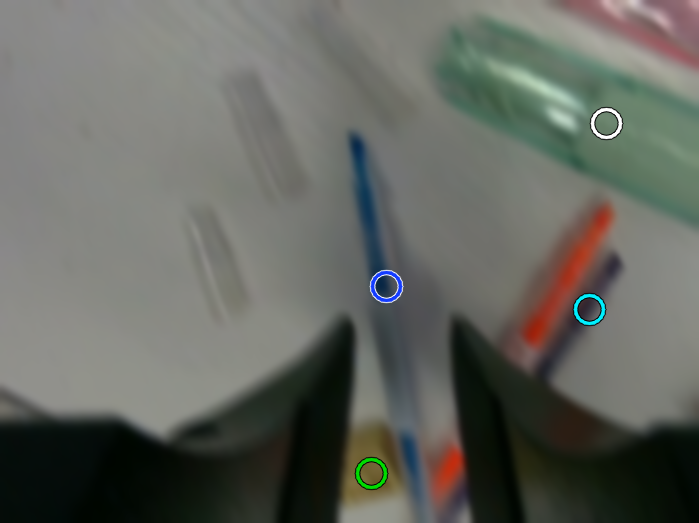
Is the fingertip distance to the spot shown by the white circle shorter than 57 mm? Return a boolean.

False

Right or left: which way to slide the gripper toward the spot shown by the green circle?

Left.

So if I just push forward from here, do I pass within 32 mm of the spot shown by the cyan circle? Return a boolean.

False

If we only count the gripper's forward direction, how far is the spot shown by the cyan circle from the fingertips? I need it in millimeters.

Around 5 mm.

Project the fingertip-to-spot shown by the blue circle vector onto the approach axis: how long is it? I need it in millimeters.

Around 9 mm.

